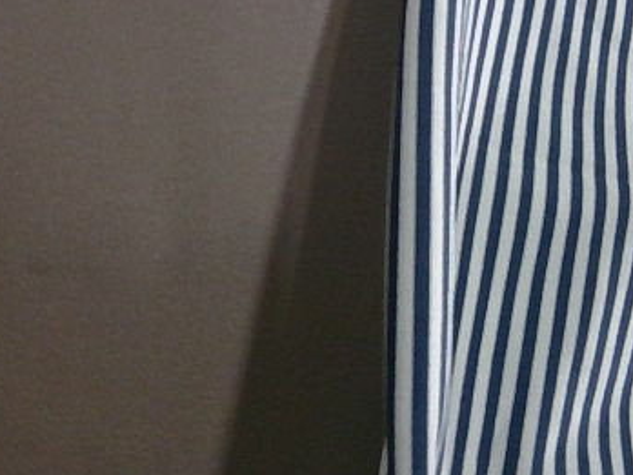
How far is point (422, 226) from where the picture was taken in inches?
about 6.2 inches

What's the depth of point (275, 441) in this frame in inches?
about 7.2 inches

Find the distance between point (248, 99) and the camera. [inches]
about 7.2 inches

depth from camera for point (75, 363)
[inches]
about 6.6 inches

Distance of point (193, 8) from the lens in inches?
about 7.0 inches

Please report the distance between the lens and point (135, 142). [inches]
about 6.8 inches

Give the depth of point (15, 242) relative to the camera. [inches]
about 6.4 inches

